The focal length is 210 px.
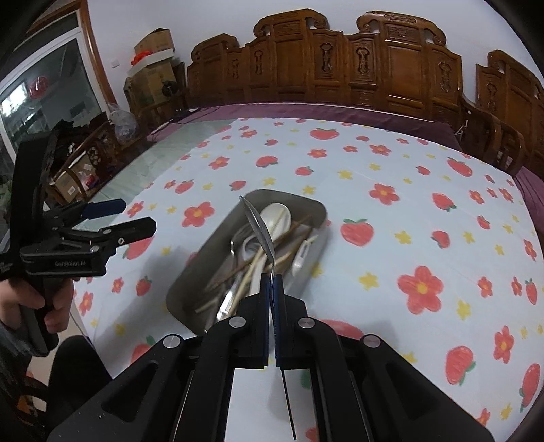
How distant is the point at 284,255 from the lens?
0.277 metres

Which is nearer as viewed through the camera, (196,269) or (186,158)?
(196,269)

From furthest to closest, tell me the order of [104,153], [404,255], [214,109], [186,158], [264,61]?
[214,109] → [264,61] → [104,153] → [186,158] → [404,255]

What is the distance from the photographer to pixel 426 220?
10.67 inches

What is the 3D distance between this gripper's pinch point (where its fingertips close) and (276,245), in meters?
0.152

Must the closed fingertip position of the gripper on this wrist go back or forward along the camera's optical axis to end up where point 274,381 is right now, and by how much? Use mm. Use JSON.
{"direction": "forward", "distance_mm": 48}

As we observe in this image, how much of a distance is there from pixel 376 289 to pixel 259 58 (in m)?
1.538

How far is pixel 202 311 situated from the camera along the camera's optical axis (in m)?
0.243

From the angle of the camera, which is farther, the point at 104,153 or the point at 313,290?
the point at 104,153

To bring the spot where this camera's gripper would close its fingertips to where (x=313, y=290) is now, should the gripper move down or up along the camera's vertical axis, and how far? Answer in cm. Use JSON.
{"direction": "down", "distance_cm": 3.7}

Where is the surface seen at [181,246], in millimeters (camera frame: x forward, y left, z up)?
(330, 151, -28)

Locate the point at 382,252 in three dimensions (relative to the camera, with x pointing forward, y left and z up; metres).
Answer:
(0.255, -0.152, -0.031)

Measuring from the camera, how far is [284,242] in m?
0.292

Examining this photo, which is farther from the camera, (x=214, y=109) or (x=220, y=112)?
(x=214, y=109)

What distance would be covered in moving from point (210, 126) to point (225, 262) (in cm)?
68.0

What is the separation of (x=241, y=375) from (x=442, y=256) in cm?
30.5

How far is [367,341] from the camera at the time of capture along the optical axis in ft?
0.213

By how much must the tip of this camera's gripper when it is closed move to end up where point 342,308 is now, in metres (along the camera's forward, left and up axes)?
(0.090, -0.081, -0.054)

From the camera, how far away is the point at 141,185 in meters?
0.532

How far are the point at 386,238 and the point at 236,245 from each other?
21.4 centimetres

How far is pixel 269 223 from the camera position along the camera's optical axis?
11.66 inches

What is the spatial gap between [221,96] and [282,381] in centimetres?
180.8

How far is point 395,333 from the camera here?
18.2 cm

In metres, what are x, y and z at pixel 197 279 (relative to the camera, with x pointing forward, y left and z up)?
(0.250, 0.093, -0.064)

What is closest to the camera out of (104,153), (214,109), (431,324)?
(431,324)

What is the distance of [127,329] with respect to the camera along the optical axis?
23.6 cm

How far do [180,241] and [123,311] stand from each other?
0.160m
